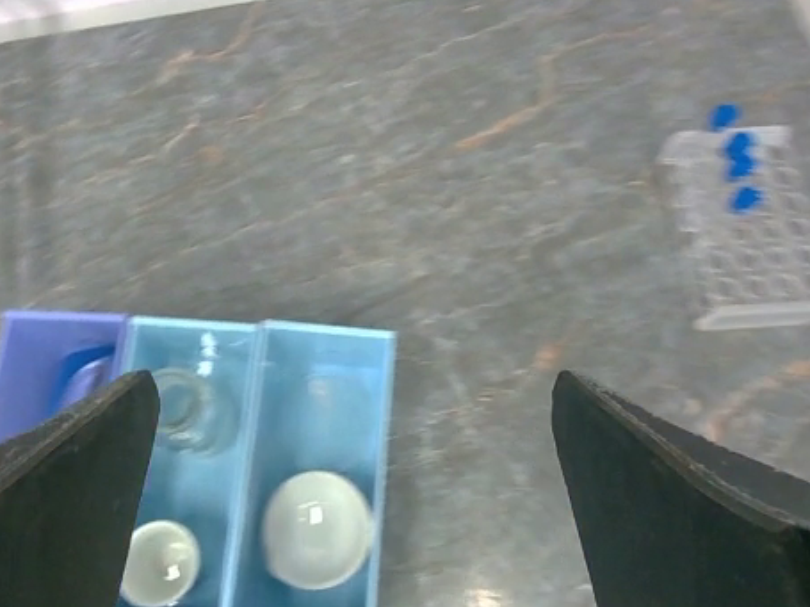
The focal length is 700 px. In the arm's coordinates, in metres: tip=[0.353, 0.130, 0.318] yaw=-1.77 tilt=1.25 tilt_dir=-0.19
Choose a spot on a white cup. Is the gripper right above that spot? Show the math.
White cup: pixel (161, 570)
Spot straight below the gripper: (380, 499)
Offset right in the image ≈ -0.123 m
Offset up in the image ≈ -0.035 m
Image right, in the arm's axes = (cos(yaw), sin(yaw)) = (cos(-1.77), sin(-1.77)) = (-0.198, -0.980)
Image up, in the arm's axes = (-sin(yaw), cos(yaw)) = (0.980, -0.198)
Move = offset right × image right + offset up × image up = -0.123 × (-0.198, -0.980) + (-0.035) × (0.980, -0.198) = (-0.010, 0.127) m
Target = tip + move = (0.353, 0.130) + (-0.010, 0.127) = (0.343, 0.257) m
Length of the move = √((-0.010)² + 0.127²) = 0.127 m
Lined up (within 0.02 m)? 0.127 ≥ 0.02, so no
